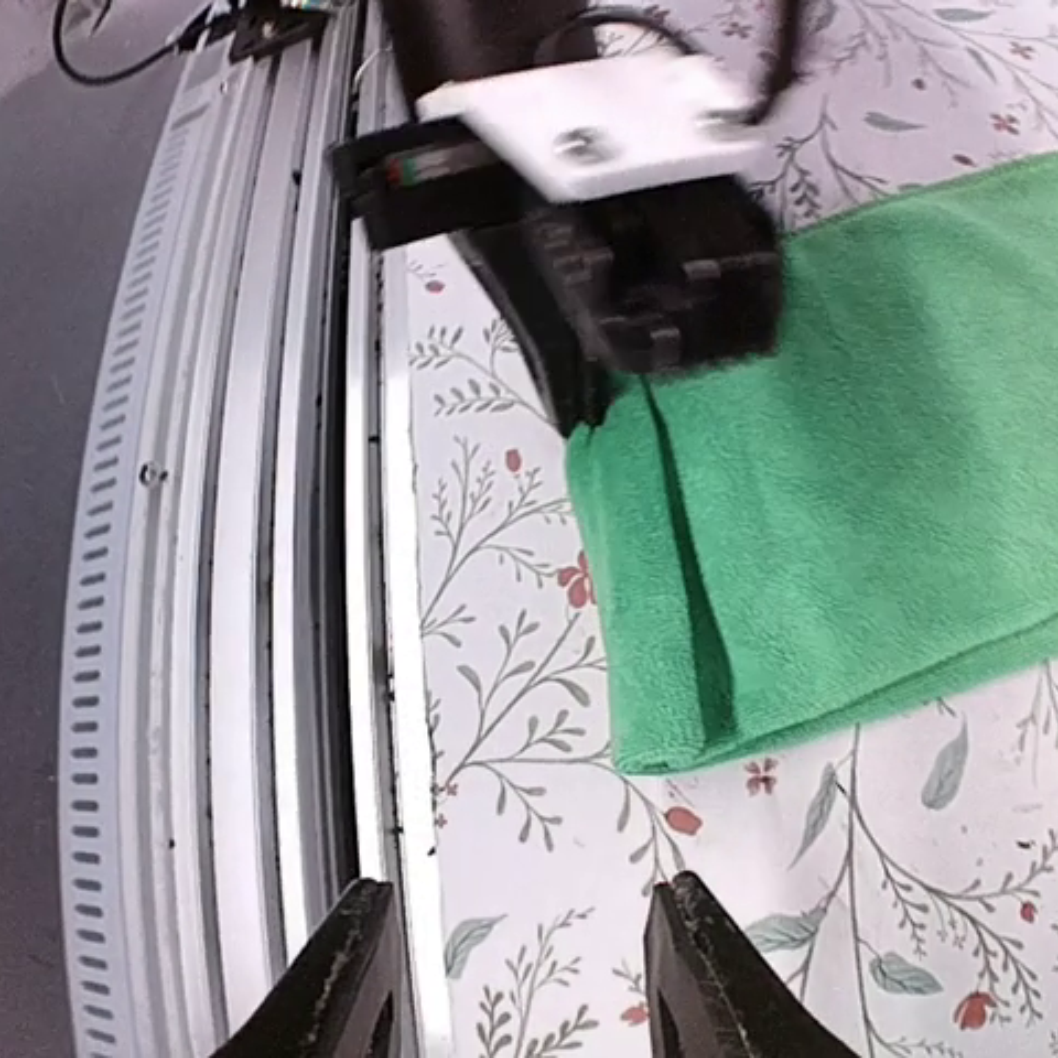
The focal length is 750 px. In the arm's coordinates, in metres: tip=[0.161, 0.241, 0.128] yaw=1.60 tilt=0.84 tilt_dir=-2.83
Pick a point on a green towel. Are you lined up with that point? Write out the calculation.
Green towel: at (845, 530)
Where the gripper would land if lowered straight down: (644, 843)
Error right in the image ≈ 0.065 m
Error up in the image ≈ 0.083 m
Image right, in the arm's axes = (cos(yaw), sin(yaw)) = (cos(1.60), sin(1.60)) = (-0.029, 1.000)
Image up, in the arm's axes = (-sin(yaw), cos(yaw)) = (-1.000, -0.029)
Move = error right * image right + error up * image up = 0.065 * (-0.029, 1.000) + 0.083 * (-1.000, -0.029) = (-0.085, 0.063) m
Goal = tip + move = (0.161, 0.241) + (-0.085, 0.063) = (0.076, 0.304) m
Length of the move = sqrt((-0.085)^2 + 0.063^2) = 0.106 m
Lined up (within 0.02 m)? 0.106 >= 0.02, so no
